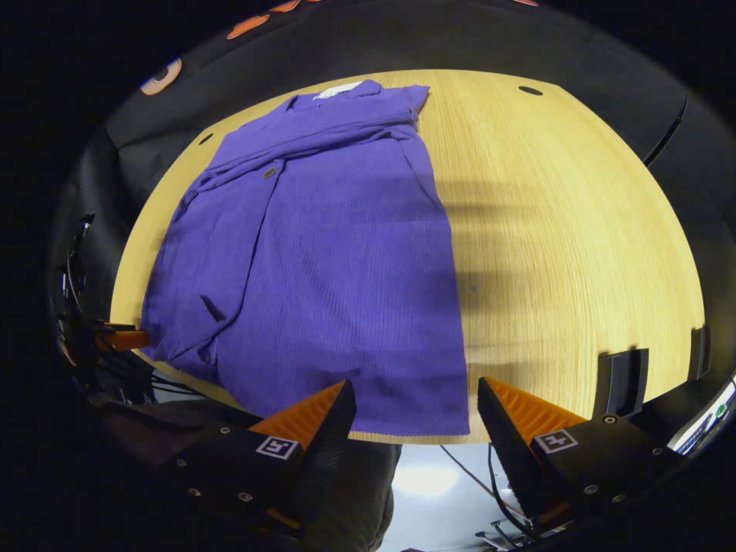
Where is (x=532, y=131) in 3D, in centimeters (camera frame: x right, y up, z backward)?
(21.1, 23.1, -22.2)

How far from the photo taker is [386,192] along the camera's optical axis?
0.207 m

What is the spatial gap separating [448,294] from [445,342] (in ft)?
0.126

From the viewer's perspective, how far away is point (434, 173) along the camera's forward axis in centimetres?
21.5

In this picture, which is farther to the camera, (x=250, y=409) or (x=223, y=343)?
(x=223, y=343)

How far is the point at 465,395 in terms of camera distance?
13.6 cm

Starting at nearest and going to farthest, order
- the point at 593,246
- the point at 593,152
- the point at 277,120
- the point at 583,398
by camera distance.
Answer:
the point at 583,398 < the point at 593,246 < the point at 593,152 < the point at 277,120

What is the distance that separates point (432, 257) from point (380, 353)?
8.6cm

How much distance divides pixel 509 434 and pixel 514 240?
0.531 feet

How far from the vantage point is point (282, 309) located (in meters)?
0.183

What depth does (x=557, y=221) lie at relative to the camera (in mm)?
167

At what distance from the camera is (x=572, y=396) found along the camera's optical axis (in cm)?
11.3

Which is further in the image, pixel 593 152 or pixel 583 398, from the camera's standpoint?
pixel 593 152

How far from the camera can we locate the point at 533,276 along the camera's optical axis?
0.156 m

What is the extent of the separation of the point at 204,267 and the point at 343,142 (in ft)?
0.728

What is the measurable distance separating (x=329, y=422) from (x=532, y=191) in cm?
26.2

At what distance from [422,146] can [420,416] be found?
0.908ft

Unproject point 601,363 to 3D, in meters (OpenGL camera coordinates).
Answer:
(0.177, -0.078, -0.113)

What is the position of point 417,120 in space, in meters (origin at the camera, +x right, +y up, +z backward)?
(0.056, 0.241, -0.267)

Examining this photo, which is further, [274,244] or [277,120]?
[277,120]

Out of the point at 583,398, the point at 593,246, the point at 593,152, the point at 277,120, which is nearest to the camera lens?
the point at 583,398

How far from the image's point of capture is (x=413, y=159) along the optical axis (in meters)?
0.218

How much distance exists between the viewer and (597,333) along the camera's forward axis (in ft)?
0.407
